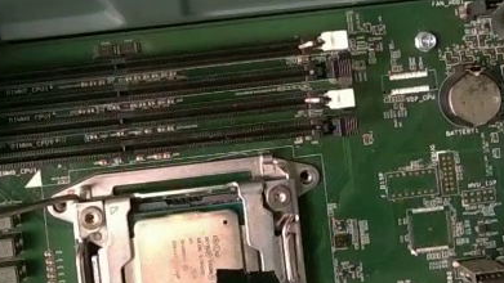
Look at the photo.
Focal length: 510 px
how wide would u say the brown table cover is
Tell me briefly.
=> I can't find the brown table cover in this picture.
